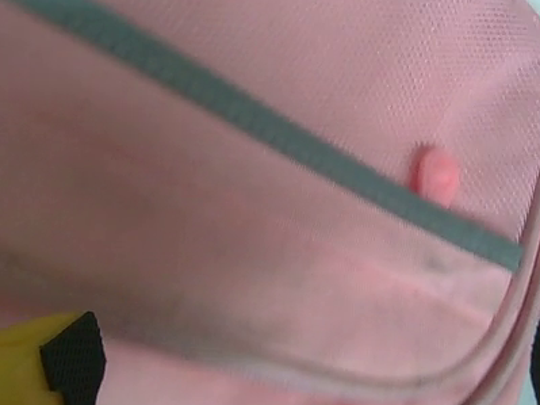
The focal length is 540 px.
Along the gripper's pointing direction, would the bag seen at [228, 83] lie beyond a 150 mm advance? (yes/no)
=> No
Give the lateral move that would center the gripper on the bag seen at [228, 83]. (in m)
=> Left 0.023 m
